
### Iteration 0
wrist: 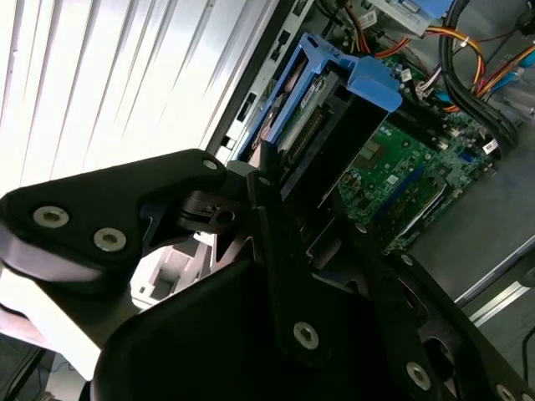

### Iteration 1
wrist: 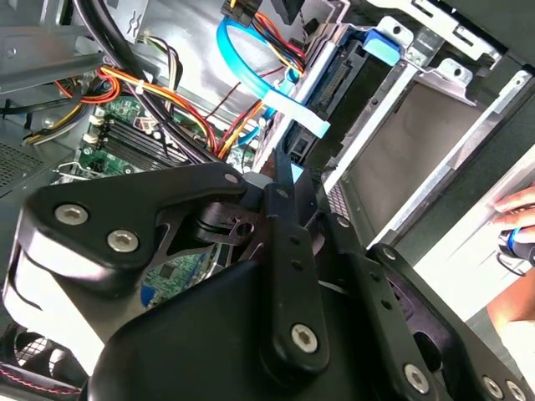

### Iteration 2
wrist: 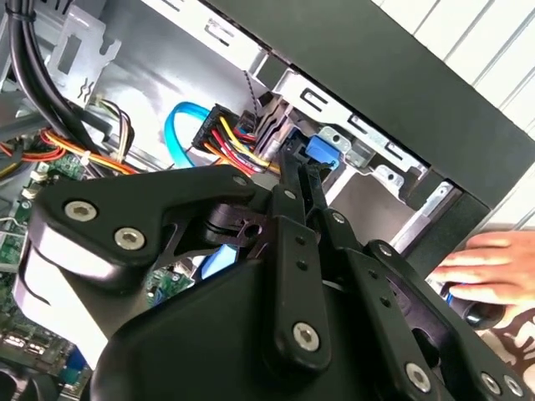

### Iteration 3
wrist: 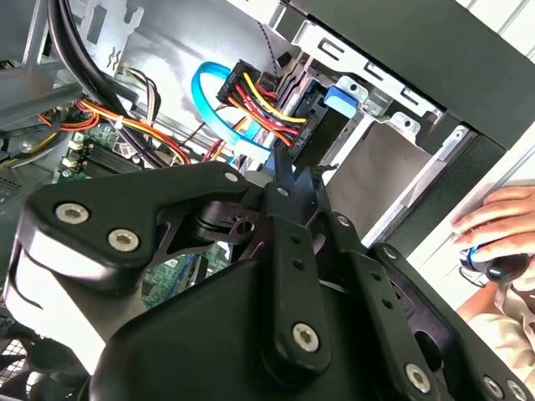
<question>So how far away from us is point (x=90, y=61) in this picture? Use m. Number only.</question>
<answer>0.201</answer>
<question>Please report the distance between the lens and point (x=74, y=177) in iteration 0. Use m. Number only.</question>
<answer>0.079</answer>
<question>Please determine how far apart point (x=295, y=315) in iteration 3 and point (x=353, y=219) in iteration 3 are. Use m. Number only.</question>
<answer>0.216</answer>
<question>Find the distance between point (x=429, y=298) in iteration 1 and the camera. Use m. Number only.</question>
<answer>0.102</answer>
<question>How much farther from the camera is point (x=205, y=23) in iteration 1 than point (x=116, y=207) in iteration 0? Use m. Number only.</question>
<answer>0.214</answer>
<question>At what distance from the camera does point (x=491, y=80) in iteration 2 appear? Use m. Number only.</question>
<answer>0.312</answer>
